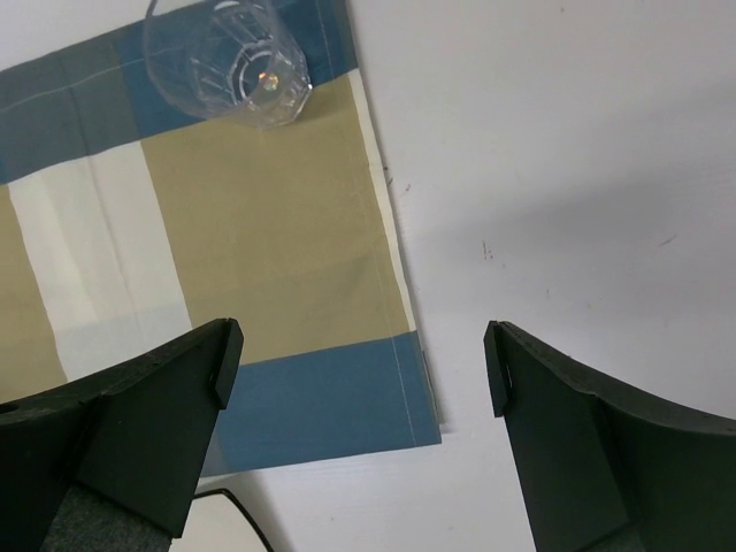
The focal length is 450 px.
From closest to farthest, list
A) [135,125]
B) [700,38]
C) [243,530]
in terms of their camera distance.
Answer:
[700,38]
[135,125]
[243,530]

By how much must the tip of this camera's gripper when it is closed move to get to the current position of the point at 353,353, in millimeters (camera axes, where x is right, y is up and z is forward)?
(-13, -44, 201)

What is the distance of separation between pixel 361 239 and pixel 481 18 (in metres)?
0.175

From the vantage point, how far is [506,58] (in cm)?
30.9

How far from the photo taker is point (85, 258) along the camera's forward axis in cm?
38.1

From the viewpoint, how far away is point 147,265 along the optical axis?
37.2 cm

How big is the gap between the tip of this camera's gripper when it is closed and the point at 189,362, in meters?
0.054

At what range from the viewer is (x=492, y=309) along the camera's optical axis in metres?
0.334

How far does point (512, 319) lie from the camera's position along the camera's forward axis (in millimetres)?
332

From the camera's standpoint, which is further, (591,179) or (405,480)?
(405,480)

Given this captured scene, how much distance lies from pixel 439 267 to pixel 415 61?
0.148 meters

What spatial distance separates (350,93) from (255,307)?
179 mm

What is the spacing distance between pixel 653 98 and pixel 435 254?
0.179m

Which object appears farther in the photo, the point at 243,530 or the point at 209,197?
the point at 243,530

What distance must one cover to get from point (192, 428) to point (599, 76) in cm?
32.1

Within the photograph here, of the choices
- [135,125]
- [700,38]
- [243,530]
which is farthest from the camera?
[243,530]

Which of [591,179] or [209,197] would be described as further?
[209,197]

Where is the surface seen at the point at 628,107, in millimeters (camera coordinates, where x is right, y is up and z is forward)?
(169, 111, 301)

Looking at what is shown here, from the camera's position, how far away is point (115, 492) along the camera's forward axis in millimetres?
86

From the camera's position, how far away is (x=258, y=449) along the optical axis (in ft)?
1.224

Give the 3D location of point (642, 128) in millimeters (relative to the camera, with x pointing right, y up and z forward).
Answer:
(178, 97, 301)

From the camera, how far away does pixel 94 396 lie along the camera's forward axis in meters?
0.084

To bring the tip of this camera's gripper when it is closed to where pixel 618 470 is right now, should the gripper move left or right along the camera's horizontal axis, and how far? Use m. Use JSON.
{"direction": "right", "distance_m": 0.044}

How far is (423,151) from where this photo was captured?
32.7 cm

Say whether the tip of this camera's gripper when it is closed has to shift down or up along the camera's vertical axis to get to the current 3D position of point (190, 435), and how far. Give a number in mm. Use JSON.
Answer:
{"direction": "down", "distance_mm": 24}

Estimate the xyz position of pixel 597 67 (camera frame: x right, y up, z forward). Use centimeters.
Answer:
(14.8, 13.8, 30.1)

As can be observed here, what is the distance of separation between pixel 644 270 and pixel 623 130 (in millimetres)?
98
